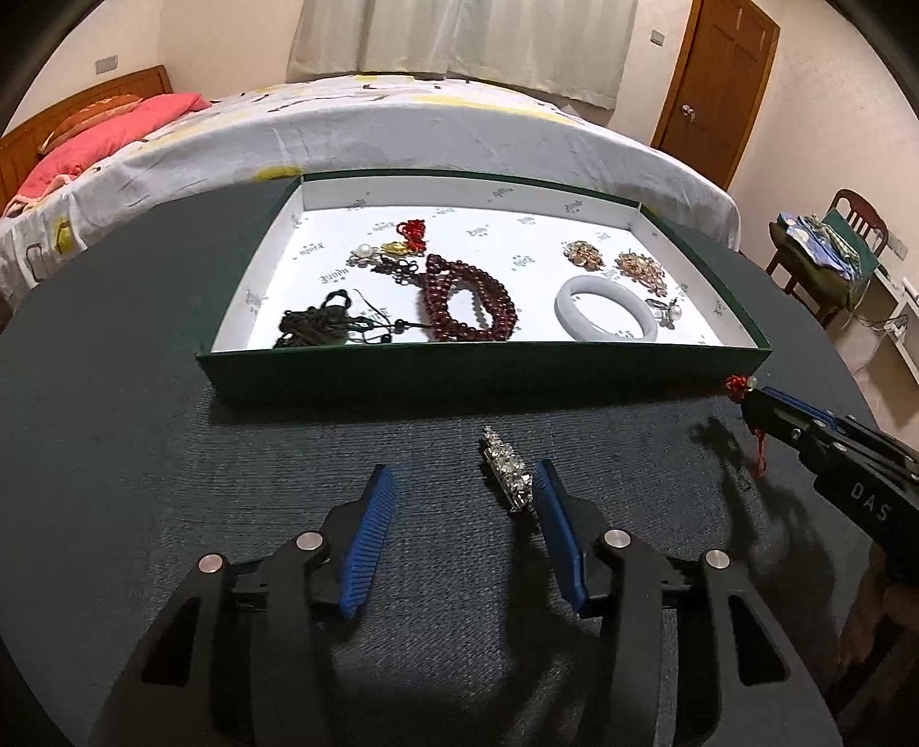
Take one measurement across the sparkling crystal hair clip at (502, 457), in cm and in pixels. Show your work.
Actual span ~ 3.7 cm
Edge pixels: (487, 426), (528, 509)
Apparent span = sqrt((528 - 487)**2 + (509 - 426)**2) = 93 px
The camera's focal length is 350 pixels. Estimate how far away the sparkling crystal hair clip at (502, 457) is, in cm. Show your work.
Depth = focal length * actual span / apparent span = 350 * 3.7 / 93 = 13.9 cm
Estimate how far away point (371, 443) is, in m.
0.14
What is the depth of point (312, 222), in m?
0.24
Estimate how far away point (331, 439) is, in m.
0.14
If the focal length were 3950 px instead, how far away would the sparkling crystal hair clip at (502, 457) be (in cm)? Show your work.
Depth = focal length * actual span / apparent span = 3950 * 3.7 / 93 = 157.2 cm
